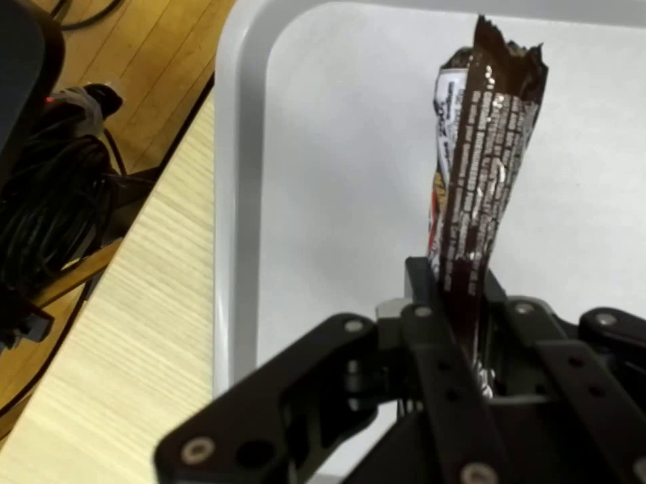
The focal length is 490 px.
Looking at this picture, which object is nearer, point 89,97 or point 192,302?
point 192,302

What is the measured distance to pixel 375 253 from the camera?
26.1cm

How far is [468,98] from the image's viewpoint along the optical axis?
128 millimetres

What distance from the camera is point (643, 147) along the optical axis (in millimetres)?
229

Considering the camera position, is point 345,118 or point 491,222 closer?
point 491,222

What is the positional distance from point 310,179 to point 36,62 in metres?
0.135

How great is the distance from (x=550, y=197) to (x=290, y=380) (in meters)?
0.193

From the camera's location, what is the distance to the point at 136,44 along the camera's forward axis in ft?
3.158

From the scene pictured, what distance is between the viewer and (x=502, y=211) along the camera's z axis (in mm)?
137

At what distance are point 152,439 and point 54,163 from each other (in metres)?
0.199

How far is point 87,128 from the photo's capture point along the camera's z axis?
0.404m

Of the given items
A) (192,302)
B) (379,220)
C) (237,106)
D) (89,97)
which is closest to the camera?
(237,106)

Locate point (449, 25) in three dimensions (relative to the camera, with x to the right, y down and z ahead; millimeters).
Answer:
(59, -101, 225)

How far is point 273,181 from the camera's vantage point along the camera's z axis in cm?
25.6

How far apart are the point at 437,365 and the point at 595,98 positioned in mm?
194

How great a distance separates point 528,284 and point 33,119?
26.4 centimetres

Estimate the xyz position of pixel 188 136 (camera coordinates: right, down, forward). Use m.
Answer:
(-0.069, -0.055, 0.259)

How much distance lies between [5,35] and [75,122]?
0.546 feet

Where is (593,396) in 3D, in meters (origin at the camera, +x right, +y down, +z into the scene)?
(0.048, 0.027, 0.084)

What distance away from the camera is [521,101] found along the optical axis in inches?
5.00

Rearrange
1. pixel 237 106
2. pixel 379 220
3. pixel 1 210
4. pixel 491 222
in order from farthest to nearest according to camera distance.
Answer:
pixel 1 210, pixel 379 220, pixel 237 106, pixel 491 222

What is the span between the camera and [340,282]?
26.7 cm

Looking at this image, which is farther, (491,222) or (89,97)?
(89,97)
